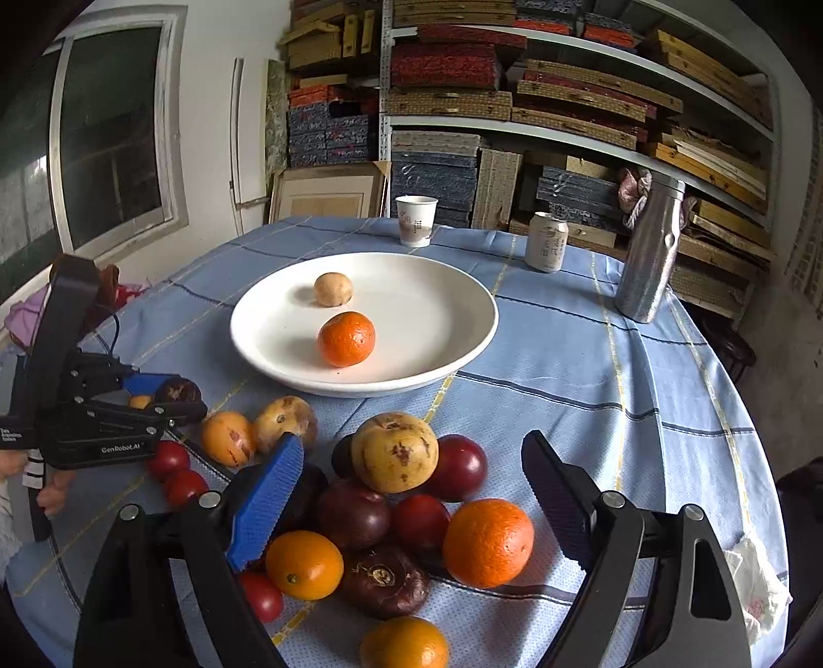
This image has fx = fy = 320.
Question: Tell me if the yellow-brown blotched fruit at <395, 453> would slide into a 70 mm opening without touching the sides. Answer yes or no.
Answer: yes

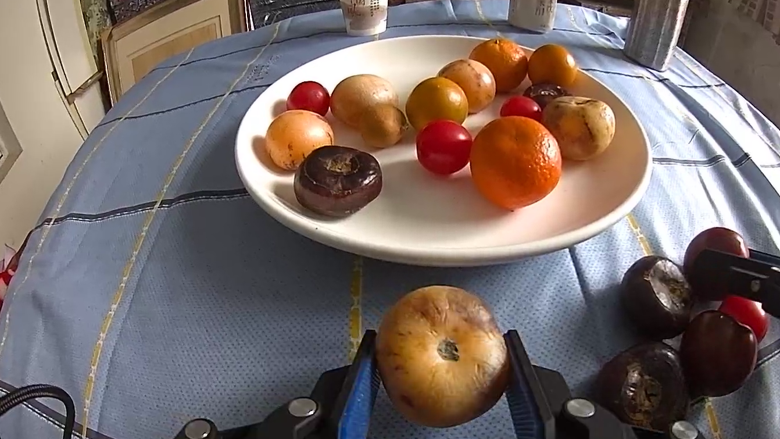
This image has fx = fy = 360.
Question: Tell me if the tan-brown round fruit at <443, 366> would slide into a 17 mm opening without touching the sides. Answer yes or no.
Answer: no

